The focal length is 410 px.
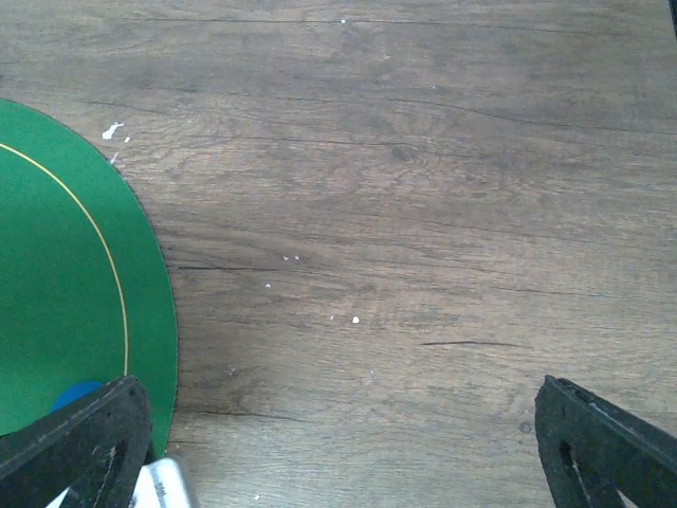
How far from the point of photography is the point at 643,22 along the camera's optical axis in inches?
14.75

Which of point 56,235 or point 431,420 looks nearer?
point 431,420

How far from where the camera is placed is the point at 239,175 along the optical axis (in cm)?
33.5

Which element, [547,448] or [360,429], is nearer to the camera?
[547,448]

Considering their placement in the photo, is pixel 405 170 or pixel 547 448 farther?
pixel 405 170

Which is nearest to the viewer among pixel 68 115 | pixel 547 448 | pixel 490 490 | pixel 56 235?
pixel 547 448

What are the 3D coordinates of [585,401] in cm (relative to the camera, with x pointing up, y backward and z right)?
(-2.8, -7.8, 4.7)

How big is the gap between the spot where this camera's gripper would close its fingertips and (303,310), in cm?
21.3

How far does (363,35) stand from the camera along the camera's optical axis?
370 mm

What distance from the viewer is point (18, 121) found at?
0.344m

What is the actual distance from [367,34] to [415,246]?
0.201 m

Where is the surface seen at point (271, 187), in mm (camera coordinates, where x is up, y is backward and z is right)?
(53, -332, -52)

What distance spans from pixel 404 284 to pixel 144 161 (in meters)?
0.233

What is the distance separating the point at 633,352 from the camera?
0.299 meters

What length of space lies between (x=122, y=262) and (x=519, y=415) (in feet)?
1.026

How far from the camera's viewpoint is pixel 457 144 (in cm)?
34.2

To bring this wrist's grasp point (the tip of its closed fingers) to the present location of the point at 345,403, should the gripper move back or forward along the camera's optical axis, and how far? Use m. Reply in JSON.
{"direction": "forward", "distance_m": 0.195}

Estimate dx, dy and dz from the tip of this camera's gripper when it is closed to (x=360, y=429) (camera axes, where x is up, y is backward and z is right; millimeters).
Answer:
(-87, -191, 15)

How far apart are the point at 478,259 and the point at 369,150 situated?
4.87 inches

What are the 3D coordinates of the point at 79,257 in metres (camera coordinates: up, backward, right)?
(-0.003, -0.314, -0.197)

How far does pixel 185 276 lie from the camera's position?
1.026 ft

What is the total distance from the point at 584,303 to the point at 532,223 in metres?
0.071

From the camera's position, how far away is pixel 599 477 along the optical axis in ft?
0.253

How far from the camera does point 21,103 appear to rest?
1.151 feet

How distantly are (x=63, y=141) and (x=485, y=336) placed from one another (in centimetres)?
37.1

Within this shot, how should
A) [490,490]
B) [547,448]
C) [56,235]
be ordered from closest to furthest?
[547,448] → [490,490] → [56,235]

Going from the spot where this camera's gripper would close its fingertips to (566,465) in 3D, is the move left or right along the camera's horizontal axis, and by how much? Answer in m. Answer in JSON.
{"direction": "right", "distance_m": 0.045}
